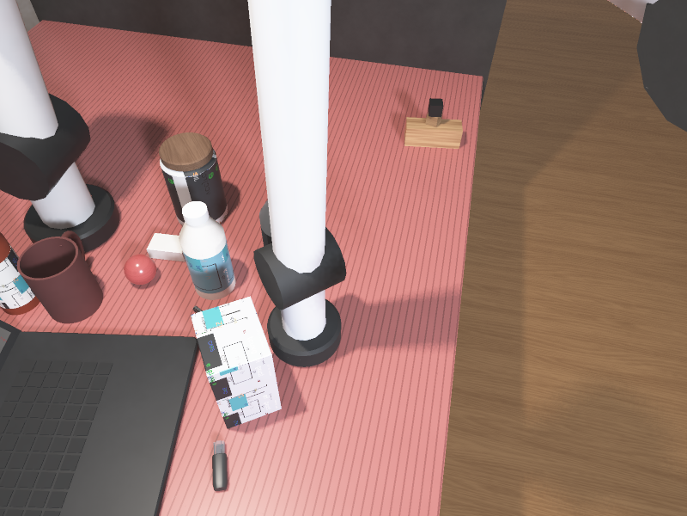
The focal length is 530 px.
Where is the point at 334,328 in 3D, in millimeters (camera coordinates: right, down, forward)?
(-11, 88, 662)

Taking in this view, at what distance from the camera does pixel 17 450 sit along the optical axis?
22.82 inches

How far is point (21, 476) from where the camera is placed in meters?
0.563

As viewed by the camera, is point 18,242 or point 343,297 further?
point 18,242

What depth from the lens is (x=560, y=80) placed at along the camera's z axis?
2384 millimetres

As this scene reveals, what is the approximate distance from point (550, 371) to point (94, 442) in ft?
3.912

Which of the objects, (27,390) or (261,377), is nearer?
(261,377)

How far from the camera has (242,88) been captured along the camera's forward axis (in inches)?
42.43

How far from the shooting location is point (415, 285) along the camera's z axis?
2.464 feet

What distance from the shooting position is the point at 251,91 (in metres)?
1.070

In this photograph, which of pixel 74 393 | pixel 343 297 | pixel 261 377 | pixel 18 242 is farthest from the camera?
pixel 18 242

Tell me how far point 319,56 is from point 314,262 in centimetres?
23.2

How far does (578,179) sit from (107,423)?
1823 millimetres

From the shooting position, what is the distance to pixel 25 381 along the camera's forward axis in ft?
2.078

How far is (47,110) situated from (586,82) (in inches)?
92.38

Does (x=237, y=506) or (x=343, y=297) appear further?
(x=343, y=297)

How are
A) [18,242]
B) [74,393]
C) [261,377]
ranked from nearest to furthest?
[261,377] → [74,393] → [18,242]

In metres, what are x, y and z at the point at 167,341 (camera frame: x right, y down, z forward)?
(-0.226, 0.107, 0.672)

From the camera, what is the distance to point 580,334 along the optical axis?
1503 mm

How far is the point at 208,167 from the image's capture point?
739 millimetres

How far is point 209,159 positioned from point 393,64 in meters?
0.577

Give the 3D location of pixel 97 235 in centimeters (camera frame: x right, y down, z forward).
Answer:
(-36.3, -3.4, 77.5)

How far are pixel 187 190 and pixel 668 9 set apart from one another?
2.133 ft
